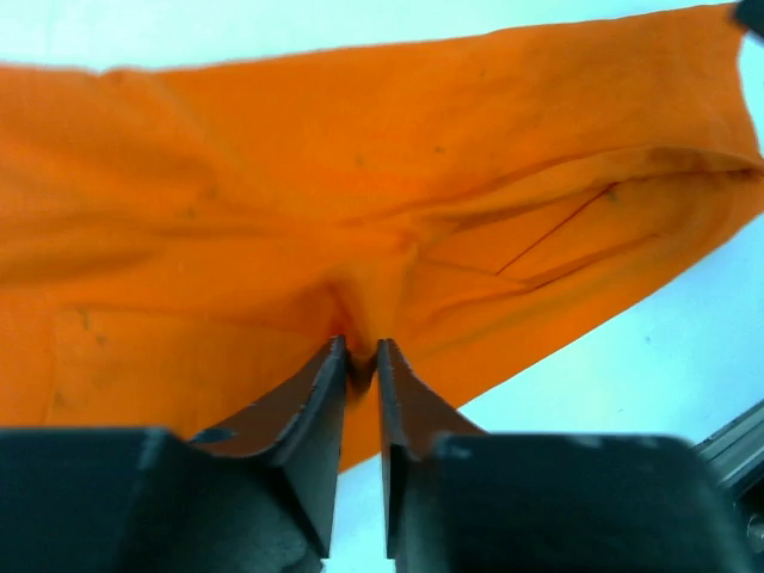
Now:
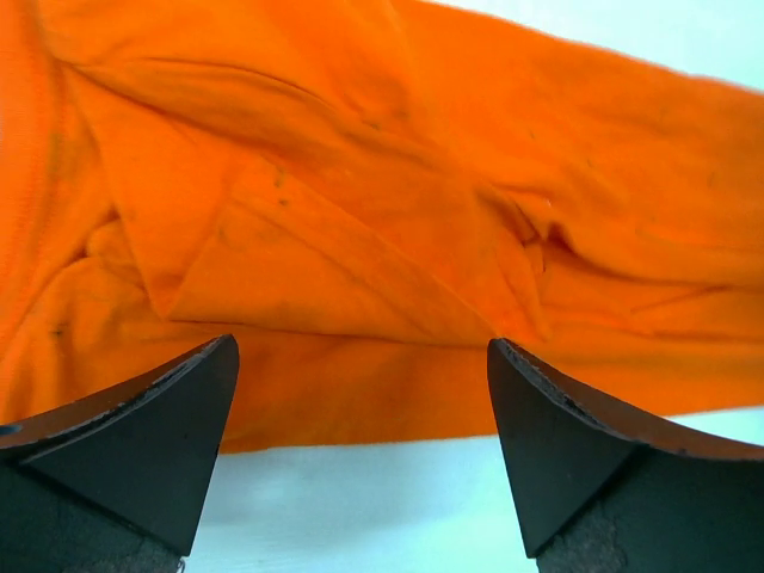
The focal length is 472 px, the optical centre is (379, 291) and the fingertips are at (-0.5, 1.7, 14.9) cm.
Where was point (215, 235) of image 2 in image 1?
[52, 405]
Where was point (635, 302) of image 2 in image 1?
[501, 263]
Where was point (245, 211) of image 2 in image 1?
[71, 364]
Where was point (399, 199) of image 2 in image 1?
[238, 276]
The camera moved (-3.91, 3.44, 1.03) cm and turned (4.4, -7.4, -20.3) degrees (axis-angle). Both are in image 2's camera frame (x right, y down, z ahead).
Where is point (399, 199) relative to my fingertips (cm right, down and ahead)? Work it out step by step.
Match in image 1: (238, 276)
Lens distortion: small
Corrected for the turn = (238, 276) rotated by (-4.4, 7.4, 20.3) degrees = (309, 275)
Parallax in x = 309 − 399 = -90 px
Pixels from centre = 309 − 379 = -70 px
Depth = (focal length × move right − pixels from centre × move ahead) ÷ parallax = (472 × (-3.91) − (-70) × 1.03) ÷ (-90) = (-1845.52 − (-72.1)) ÷ (-90) = -1773.42 ÷ (-90) = 19.7 cm
Right of the camera = (x − centre x) × depth ÷ focal length = (399 − 379) × 19.7 ÷ 472 = 0.8 cm
Down from the camera = (y − centre y) × depth ÷ focal length = (199 − 291) × 19.7 ÷ 472 = -3.8 cm
From the fingertips = (right, down, depth) − fingertips = (0.8, -3.8, 19.7) − (-0.5, 1.7, 14.9) = (1.3, -5.5, 4.8) cm
Would the fingertips close on that exact spot? no
